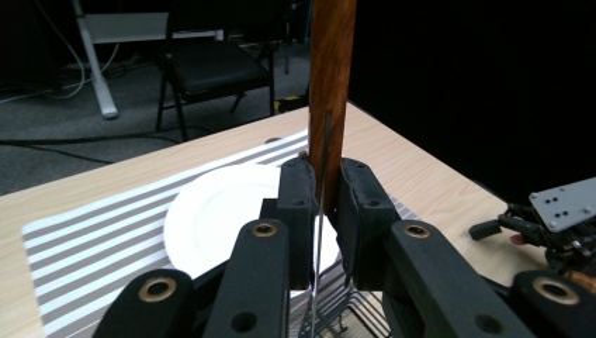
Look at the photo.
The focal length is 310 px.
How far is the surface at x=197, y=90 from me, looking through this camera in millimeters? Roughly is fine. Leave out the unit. 1123
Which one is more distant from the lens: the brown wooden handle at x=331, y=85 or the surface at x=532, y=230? surface at x=532, y=230
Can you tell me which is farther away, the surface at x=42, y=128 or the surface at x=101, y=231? surface at x=42, y=128
